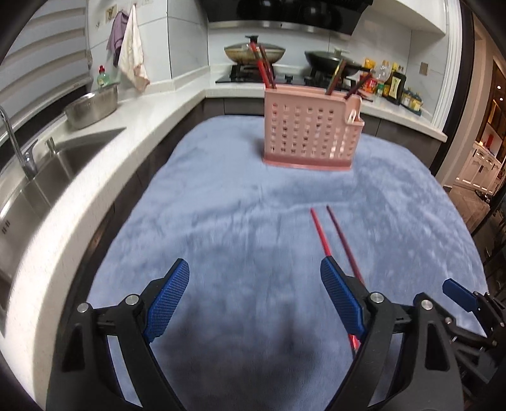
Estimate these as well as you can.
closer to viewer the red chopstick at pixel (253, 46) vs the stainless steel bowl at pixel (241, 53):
the red chopstick
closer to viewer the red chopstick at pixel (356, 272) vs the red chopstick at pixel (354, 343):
the red chopstick at pixel (354, 343)
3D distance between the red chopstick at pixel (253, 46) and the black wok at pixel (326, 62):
728 mm
